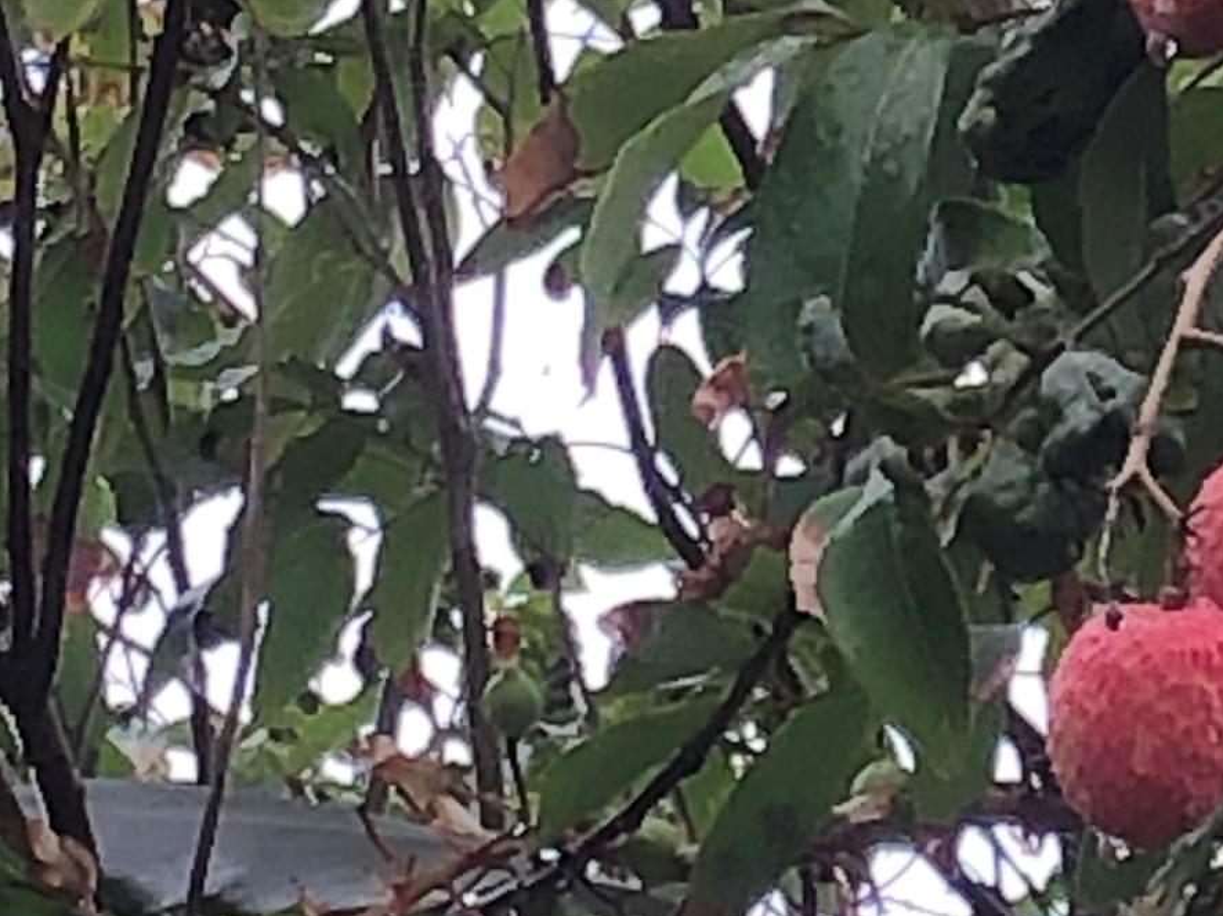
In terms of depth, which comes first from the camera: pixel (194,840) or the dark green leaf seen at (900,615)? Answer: dark green leaf seen at (900,615)
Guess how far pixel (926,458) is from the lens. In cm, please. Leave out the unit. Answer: 76.9
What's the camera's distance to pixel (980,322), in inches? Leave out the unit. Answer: 29.6
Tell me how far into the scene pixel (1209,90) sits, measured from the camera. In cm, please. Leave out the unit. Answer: 83.9
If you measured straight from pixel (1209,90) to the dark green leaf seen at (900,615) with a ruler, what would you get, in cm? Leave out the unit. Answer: 13.8
